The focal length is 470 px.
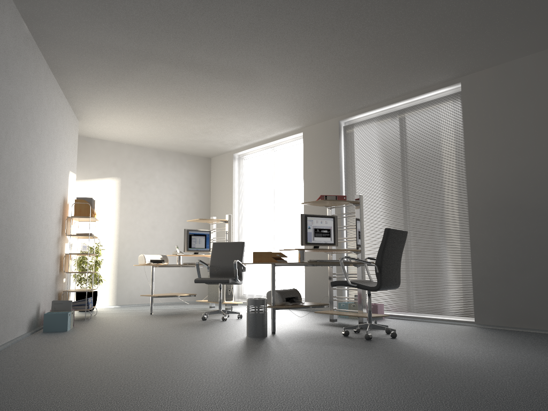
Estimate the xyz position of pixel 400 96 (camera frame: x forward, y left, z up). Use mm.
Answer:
(6465, -1724, 1491)

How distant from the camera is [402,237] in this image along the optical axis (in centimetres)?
476

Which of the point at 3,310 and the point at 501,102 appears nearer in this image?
the point at 3,310

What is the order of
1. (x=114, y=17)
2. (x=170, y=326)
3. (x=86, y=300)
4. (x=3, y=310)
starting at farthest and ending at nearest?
(x=86, y=300) > (x=170, y=326) > (x=114, y=17) > (x=3, y=310)

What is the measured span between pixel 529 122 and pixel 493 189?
2.66 feet

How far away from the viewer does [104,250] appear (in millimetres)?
8389

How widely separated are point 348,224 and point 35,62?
456 centimetres

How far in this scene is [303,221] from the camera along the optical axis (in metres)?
5.61

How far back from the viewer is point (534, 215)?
5058mm

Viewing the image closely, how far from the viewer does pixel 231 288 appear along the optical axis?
7516mm

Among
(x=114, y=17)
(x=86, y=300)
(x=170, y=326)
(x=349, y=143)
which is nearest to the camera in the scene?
(x=114, y=17)

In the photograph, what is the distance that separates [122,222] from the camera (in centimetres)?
867

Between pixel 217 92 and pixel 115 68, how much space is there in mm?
1346

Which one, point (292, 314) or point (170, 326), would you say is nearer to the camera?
point (170, 326)

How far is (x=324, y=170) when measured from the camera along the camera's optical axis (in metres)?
7.50

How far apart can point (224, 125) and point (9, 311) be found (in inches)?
175

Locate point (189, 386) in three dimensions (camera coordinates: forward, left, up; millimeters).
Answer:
(2744, 490, -1044)

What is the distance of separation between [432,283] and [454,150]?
1698mm

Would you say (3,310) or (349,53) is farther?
(349,53)

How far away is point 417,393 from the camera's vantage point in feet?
8.44

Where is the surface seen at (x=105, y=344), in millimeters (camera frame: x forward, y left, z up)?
(4240, 1504, -1246)

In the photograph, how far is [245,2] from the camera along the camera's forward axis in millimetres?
4180

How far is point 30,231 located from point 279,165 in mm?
4673
